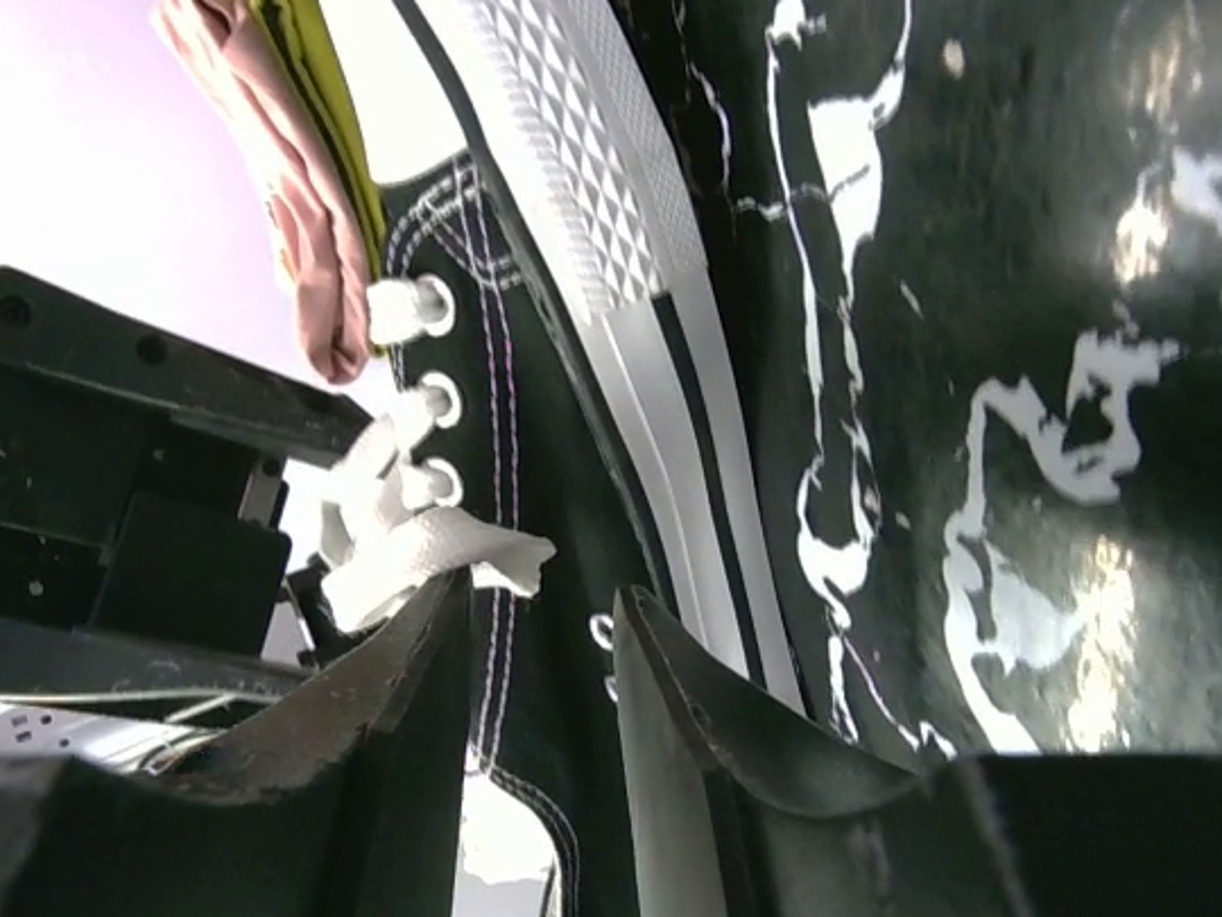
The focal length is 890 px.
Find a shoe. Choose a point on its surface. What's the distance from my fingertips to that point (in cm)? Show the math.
Where the fingertips would meet: at (534, 596), depth ≈ 14.9 cm
Shoe: at (503, 7), depth ≈ 12.5 cm
Forward = object depth - fingertip depth = 12.5 - 14.9 = -2.4 cm
Right of the fingertips ≈ -0.4 cm
Down from the fingertips ≈ -8.6 cm
Straight-line distance = √(forward² + right² + down²) = √((-2.4)² + (-0.4)² + (-8.6)²) = 8.9 cm
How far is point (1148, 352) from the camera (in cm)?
8.1
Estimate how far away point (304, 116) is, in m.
0.42
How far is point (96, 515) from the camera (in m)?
0.21
